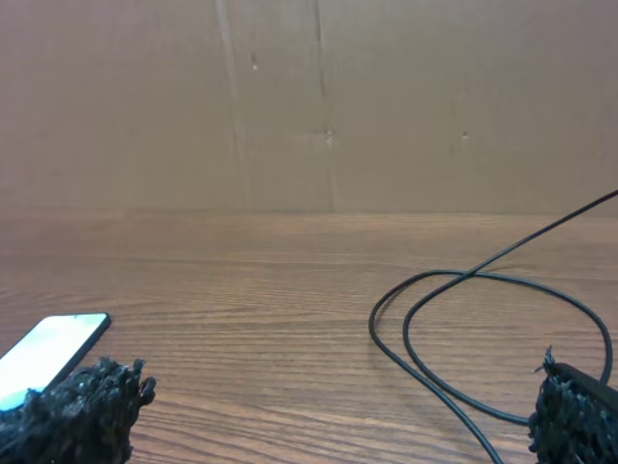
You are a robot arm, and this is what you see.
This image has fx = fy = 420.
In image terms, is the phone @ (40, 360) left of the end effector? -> yes
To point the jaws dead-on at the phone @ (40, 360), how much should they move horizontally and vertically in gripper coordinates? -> Move the gripper 11.1 inches to the left and 7.8 inches down.
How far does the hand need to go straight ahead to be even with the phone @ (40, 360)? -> 8.9 inches along the approach axis.
